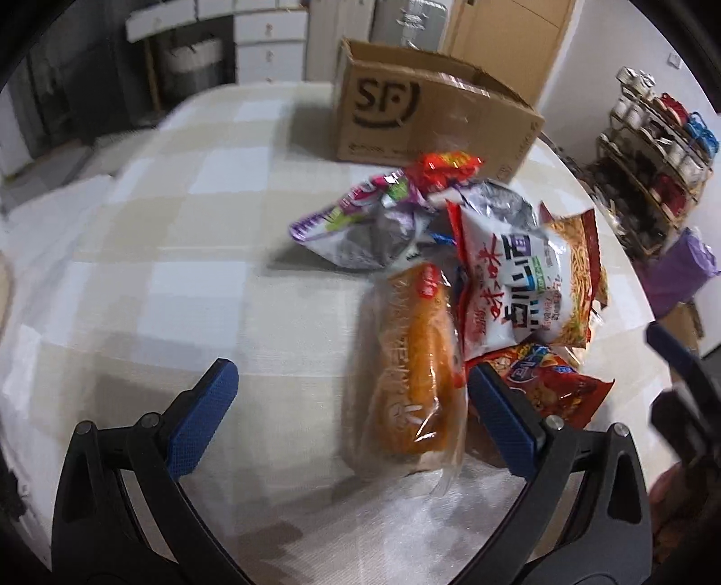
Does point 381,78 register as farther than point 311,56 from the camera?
No

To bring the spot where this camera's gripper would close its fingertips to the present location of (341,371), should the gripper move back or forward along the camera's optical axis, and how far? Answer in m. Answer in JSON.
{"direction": "forward", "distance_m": 0.056}

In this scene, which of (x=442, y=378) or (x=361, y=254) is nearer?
(x=442, y=378)

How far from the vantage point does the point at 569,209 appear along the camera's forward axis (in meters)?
0.359

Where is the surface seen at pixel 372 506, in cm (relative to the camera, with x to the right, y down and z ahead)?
(1.1, 14.7, 13.7)

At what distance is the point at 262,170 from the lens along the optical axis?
290mm

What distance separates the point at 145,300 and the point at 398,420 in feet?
0.718

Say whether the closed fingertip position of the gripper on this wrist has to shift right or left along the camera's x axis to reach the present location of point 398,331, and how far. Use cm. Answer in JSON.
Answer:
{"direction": "right", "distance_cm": 2.6}

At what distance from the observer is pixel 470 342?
0.153m

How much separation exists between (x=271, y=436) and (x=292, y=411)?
2.3 centimetres

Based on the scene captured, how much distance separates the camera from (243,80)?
1.312 m

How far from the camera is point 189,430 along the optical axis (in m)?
0.067

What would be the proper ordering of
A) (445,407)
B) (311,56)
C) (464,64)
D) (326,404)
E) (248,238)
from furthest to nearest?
(311,56), (464,64), (248,238), (326,404), (445,407)

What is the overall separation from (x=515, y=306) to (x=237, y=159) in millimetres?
333

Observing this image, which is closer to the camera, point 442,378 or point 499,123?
point 442,378

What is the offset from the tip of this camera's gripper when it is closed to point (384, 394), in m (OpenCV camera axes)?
(0.016, 0.026, 0.010)

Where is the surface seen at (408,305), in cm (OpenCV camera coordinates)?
(3.3, 1.4, 16.6)

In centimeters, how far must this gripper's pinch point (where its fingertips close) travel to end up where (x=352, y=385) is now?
6.3

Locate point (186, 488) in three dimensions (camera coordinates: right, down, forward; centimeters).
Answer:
(-11.4, 14.0, 12.1)

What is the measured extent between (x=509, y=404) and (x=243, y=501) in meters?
0.169

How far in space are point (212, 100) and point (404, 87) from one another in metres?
0.416

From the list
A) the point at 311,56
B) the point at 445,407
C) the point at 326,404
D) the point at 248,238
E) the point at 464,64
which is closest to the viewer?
the point at 445,407

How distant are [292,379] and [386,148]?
256 millimetres

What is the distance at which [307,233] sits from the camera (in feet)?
0.674

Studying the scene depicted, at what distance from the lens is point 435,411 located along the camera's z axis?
0.127 metres

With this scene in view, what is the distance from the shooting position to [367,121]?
0.254m

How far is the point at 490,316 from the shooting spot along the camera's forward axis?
0.147 m
